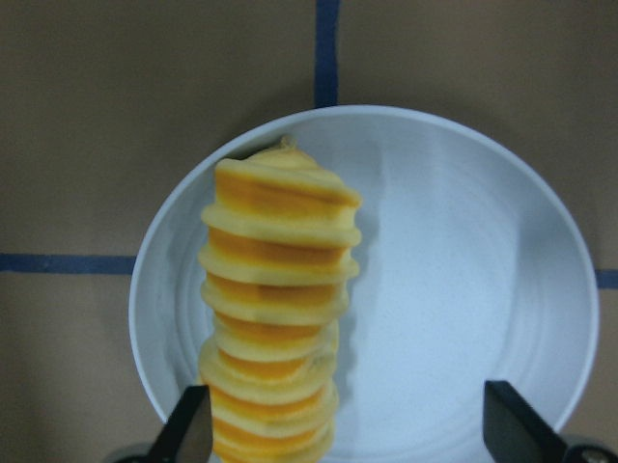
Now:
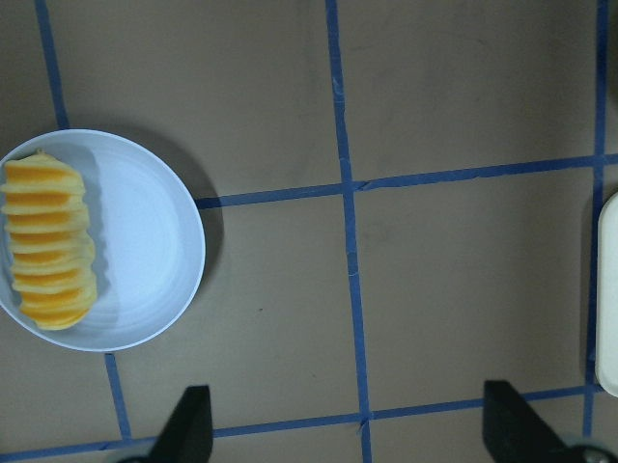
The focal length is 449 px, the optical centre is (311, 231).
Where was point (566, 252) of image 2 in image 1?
out of view
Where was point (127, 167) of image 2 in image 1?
[442, 189]
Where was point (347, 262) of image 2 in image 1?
out of view
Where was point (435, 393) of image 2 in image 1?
out of view
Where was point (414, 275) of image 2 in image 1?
out of view
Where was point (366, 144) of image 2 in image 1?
out of view
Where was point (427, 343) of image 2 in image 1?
out of view
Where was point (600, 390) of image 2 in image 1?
out of view
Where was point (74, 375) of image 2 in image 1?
out of view
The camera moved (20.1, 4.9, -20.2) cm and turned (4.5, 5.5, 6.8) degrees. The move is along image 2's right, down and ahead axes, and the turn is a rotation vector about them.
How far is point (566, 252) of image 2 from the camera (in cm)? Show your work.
Match in image 1: out of view, so can't triangulate
Estimated depth ≈ 43.9 cm
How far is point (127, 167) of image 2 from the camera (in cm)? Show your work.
Match in image 1: (442, 189)
Lens distortion: small
With the camera's turn undone = (442, 189) rotated by (-4.5, -5.5, -6.8) degrees = (392, 213)
Disparity in x = 392 - 127 = 265 px
Pixels from centre = 392 - 311 = 81 px
Depth = (focal length × move right - pixels from centre × move ahead) / disparity = (449 × 20.1 - 81 × (-20.2)) / 265 = (9024.9 - (-1636.2)) / 265 = 10661.1 / 265 = 40.2 cm
